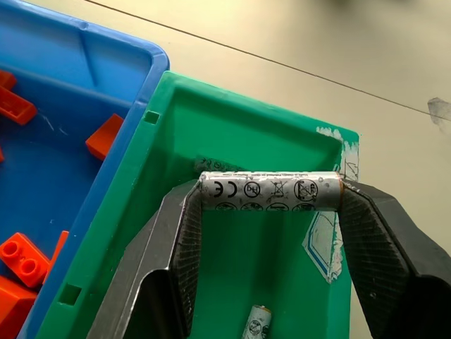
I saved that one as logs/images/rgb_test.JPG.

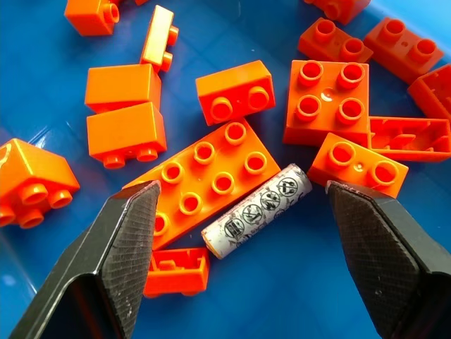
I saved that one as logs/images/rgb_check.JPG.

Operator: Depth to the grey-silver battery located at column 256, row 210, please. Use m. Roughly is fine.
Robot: 0.11
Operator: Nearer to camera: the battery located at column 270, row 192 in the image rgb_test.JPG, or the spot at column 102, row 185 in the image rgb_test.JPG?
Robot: battery located at column 270, row 192 in the image rgb_test.JPG
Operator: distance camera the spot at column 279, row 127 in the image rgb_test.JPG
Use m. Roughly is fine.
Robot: 0.16
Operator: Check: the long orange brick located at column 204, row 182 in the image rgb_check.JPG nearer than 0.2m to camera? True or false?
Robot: true
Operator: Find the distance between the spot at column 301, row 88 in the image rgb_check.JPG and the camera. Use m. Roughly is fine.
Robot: 0.12
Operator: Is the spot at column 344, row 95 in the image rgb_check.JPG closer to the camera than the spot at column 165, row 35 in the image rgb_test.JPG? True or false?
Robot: true
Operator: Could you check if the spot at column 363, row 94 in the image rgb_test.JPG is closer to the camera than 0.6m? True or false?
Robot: true
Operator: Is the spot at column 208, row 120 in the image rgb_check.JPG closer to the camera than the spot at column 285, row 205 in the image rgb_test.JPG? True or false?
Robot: false
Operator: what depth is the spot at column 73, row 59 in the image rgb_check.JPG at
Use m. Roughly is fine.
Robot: 0.15
